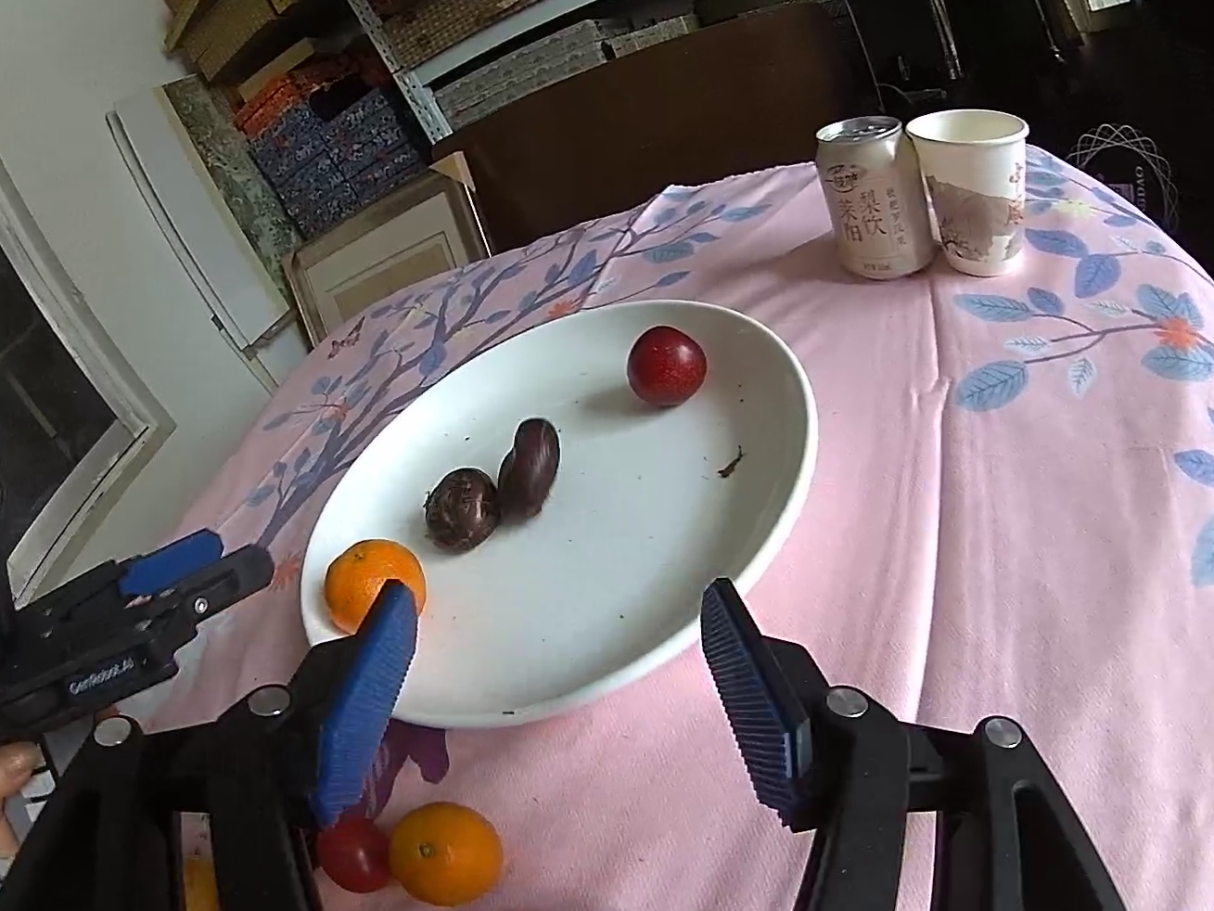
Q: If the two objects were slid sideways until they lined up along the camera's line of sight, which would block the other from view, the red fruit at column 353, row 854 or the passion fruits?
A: the red fruit
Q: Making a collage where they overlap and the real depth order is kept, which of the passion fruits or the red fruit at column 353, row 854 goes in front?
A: the red fruit
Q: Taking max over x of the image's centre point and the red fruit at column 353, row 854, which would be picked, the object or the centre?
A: the centre
